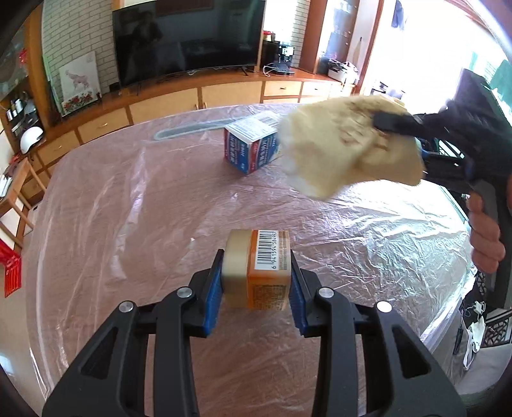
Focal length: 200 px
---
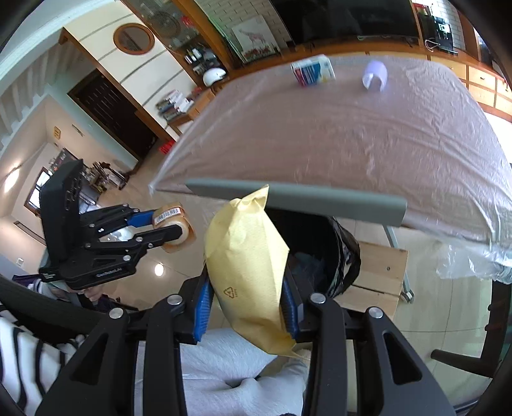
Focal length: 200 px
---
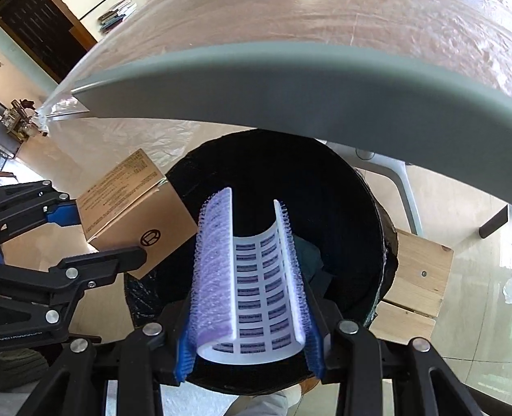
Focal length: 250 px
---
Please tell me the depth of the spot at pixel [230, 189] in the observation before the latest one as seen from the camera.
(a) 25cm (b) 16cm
a
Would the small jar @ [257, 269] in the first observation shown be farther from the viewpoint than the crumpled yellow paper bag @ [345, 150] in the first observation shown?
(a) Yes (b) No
b
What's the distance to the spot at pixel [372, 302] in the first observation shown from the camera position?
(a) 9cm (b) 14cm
b
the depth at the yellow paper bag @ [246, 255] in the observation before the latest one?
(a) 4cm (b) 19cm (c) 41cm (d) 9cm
d
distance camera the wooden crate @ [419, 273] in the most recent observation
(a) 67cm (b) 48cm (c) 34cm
c
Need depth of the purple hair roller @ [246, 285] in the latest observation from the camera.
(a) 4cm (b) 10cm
b
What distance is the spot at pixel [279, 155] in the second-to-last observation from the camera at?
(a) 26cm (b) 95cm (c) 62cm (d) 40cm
a
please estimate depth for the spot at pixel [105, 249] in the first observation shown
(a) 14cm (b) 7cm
a
